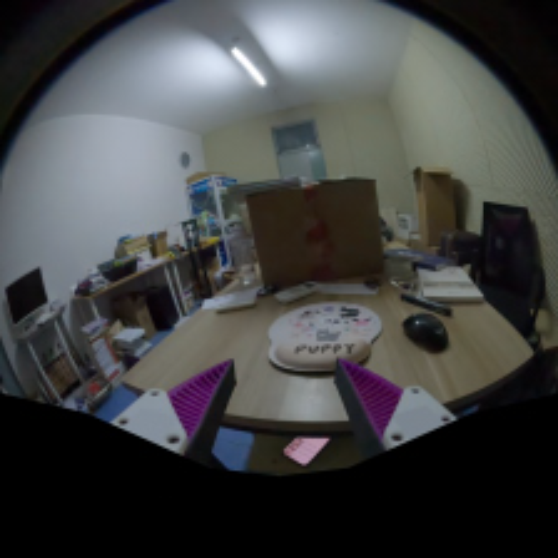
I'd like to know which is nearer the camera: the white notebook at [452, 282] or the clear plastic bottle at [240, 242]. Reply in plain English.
It's the white notebook.
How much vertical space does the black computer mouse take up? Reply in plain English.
I'd say 3.5 cm.
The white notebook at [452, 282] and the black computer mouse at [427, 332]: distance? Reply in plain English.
roughly 28.2 cm
